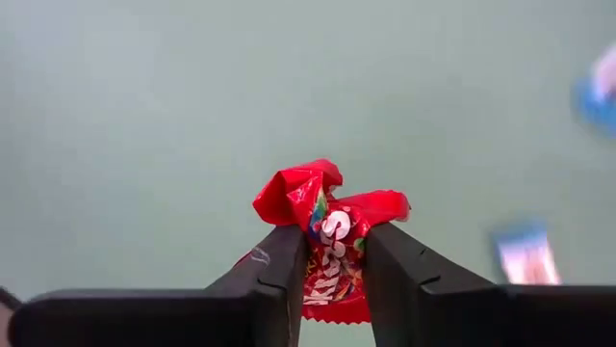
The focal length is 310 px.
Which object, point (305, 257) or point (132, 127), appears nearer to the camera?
point (305, 257)

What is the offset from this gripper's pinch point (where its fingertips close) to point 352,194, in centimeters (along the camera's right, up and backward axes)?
(2.5, 0.2, -13.7)

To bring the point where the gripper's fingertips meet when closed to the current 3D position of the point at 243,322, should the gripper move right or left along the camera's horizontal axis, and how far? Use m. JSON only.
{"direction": "left", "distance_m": 0.018}

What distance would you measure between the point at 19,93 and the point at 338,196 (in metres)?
0.334

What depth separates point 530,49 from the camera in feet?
0.713

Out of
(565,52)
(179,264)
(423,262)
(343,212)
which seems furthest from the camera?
(179,264)

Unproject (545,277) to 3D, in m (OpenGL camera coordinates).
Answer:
(0.169, -0.073, -0.220)

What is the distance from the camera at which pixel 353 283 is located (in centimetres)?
9.8

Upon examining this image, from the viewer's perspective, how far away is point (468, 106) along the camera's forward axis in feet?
0.743

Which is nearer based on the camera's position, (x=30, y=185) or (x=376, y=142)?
(x=376, y=142)

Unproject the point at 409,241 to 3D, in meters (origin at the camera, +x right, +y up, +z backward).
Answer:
(0.026, -0.017, -0.080)

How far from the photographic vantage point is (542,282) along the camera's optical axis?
8.72 inches

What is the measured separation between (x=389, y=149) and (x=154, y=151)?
8.00 inches

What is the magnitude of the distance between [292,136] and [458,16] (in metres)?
0.151

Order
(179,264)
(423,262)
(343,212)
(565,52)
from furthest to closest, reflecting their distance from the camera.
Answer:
(179,264), (565,52), (343,212), (423,262)

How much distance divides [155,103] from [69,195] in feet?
0.420

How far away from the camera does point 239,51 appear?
261mm

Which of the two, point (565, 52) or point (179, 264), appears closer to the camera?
point (565, 52)

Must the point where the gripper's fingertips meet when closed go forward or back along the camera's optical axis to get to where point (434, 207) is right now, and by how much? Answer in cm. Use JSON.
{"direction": "forward", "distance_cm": 12.6}

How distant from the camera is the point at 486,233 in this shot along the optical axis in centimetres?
22.8

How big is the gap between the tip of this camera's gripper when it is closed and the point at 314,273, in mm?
20

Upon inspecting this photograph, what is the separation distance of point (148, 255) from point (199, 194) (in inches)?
3.05

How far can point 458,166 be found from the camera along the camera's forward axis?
0.229 metres

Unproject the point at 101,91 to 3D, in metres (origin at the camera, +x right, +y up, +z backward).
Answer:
(-0.192, 0.077, -0.291)

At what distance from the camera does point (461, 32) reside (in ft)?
0.741

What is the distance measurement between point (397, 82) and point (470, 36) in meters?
0.059

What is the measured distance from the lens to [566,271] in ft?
0.717
